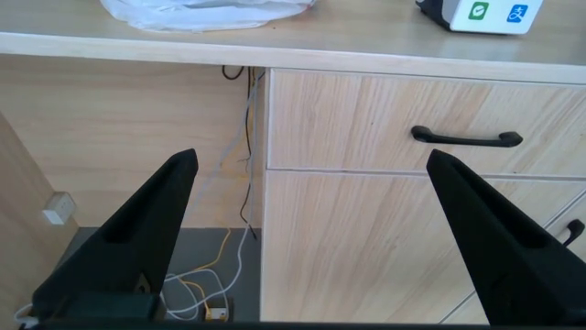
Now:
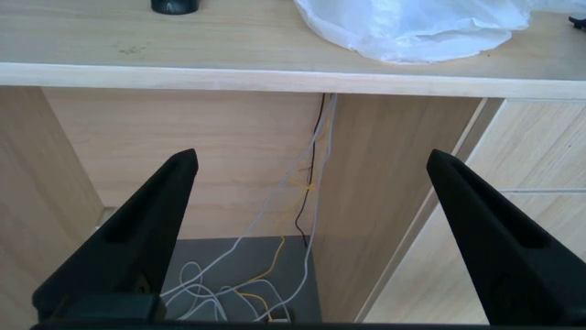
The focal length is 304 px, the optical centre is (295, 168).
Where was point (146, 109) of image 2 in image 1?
[79, 93]
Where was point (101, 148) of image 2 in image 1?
[41, 131]
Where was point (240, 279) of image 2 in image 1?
[185, 267]
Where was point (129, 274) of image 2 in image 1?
on the gripper
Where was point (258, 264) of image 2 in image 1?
[206, 254]
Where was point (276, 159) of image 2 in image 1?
[216, 148]
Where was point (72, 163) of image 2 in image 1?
[12, 144]
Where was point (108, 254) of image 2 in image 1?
on the gripper
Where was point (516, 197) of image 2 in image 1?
[347, 178]
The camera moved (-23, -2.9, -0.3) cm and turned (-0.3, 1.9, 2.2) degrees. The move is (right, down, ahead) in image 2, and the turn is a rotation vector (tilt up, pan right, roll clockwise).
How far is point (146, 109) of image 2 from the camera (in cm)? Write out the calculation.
Match in image 1: (79, 93)
Lens distortion: small
Corrected for the turn = (79, 93) rotated by (0.3, -1.9, -2.2) degrees = (60, 98)
Disparity in x = 60 − 146 = -86 px
Pixels from centre = 60 − 295 = -235 px
Depth = (focal length × move right − pixels from centre × move ahead) / disparity = (304 × (-23) − (-235) × (-0.3)) / (-86) = (-6992 − 70.5) / (-86) = -7062.5 / (-86) = 82.1 cm
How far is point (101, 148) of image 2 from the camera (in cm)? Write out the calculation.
Match in image 1: (41, 131)
Lens distortion: small
Corrected for the turn = (41, 131) rotated by (0.3, -1.9, -2.2) degrees = (22, 139)
Disparity in x = 22 − 101 = -79 px
Pixels from centre = 22 − 295 = -273 px
Depth = (focal length × move right − pixels from centre × move ahead) / disparity = (304 × (-23) − (-273) × (-0.3)) / (-79) = (-6992 − 81.9) / (-79) = -7073.9 / (-79) = 89.5 cm
